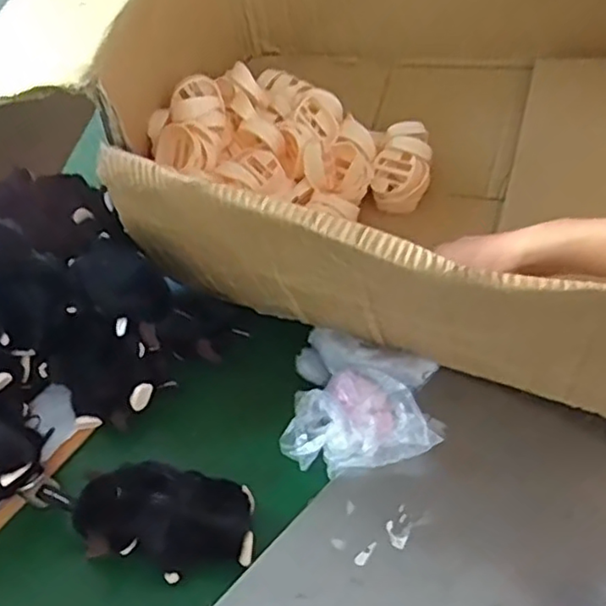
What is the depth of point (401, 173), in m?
0.701
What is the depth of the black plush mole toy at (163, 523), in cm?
49.5
